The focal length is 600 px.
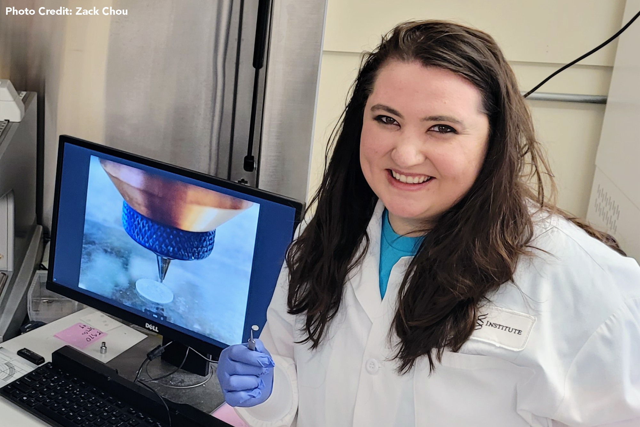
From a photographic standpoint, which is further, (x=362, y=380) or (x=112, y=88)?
(x=112, y=88)

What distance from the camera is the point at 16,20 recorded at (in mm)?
1562

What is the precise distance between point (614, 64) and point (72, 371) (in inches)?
59.6

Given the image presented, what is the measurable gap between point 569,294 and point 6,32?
4.94 ft

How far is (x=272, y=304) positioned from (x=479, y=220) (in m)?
0.42

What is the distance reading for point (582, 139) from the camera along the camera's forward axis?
1.72 metres

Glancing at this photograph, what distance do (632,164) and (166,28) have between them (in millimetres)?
1150

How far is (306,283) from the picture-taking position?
1.01m

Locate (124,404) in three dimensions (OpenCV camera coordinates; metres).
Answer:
(-0.35, 0.35, 1.08)

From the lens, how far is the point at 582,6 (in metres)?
1.64

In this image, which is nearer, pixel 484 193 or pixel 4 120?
pixel 484 193

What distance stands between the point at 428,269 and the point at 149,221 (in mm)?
586

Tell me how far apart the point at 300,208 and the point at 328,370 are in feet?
0.93

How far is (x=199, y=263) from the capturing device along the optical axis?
3.78 ft

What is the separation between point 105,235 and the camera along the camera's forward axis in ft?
4.10

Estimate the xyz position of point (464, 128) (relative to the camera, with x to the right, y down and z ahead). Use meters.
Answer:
(0.19, -0.11, 0.79)

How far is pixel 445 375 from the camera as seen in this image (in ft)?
2.87

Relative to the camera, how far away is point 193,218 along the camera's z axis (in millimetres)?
1144

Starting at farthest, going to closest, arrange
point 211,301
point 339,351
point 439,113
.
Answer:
1. point 211,301
2. point 339,351
3. point 439,113

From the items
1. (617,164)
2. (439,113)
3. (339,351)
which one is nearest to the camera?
(439,113)

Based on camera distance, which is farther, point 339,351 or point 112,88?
point 112,88

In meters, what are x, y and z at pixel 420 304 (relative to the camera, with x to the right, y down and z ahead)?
(0.15, 0.13, 0.88)

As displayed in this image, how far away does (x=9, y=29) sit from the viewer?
157 cm
